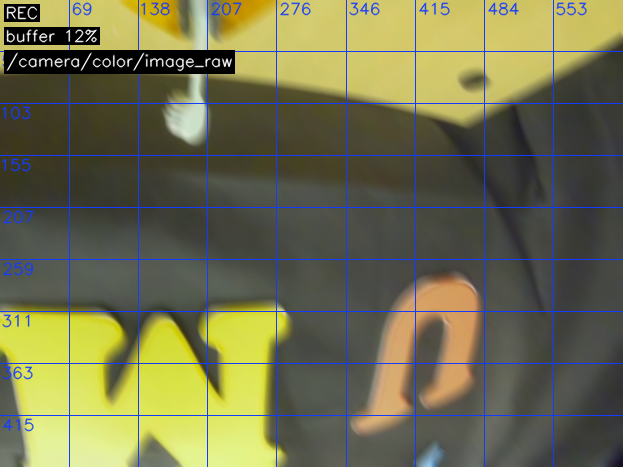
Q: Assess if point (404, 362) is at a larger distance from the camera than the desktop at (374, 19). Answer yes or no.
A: Yes
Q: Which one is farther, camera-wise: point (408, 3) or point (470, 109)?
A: Point (470, 109)
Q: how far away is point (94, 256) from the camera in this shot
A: Approximately 12.8 inches
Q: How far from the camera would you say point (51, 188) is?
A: Approximately 11.9 inches
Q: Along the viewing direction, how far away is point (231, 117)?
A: Approximately 16.8 inches
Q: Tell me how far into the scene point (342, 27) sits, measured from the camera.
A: Approximately 14.0 inches
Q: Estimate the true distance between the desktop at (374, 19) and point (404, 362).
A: Approximately 21.3 inches
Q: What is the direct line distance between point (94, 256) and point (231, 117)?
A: Approximately 10.1 inches
